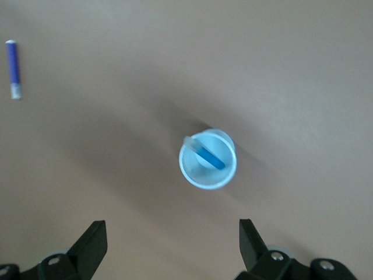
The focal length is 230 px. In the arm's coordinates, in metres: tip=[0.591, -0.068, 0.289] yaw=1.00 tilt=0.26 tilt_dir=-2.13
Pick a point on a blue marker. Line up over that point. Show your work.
Blue marker: at (209, 157)
Where the gripper would land: (215, 159)
Error right in the image ≈ -0.009 m
Error up in the image ≈ 0.007 m
Image right, in the arm's axes = (cos(yaw), sin(yaw)) = (cos(1.00), sin(1.00)) = (0.540, 0.841)
Image up, in the arm's axes = (-sin(yaw), cos(yaw)) = (-0.841, 0.540)
Move = error right × image right + error up × image up = -0.009 × (0.540, 0.841) + 0.007 × (-0.841, 0.540) = (-0.011, -0.004) m
New position = tip + move = (0.591, -0.068) + (-0.011, -0.004) = (0.580, -0.072) m
Length of the move = √((-0.011)² + (-0.004)²) = 0.012 m
Lined up before moving (within 0.02 m)? 0.012 < 0.02, so yes
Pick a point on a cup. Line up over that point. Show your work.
Cup: at (192, 175)
Where the gripper would land: (215, 159)
Error right in the image ≈ -0.035 m
Error up in the image ≈ -0.021 m
Image right, in the arm's axes = (cos(yaw), sin(yaw)) = (cos(1.00), sin(1.00)) = (0.540, 0.841)
Image up, in the arm's axes = (-sin(yaw), cos(yaw)) = (-0.841, 0.540)
Move = error right × image right + error up × image up = -0.035 × (0.540, 0.841) + (-0.021) × (-0.841, 0.540) = (-0.001, -0.041) m
New position = tip + move = (0.591, -0.068) + (-0.001, -0.041) = (0.590, -0.109) m
Length of the move = √((-0.001)² + (-0.041)²) = 0.041 m
Lined up before moving (within 0.02 m)? 0.041 ≥ 0.02, so no
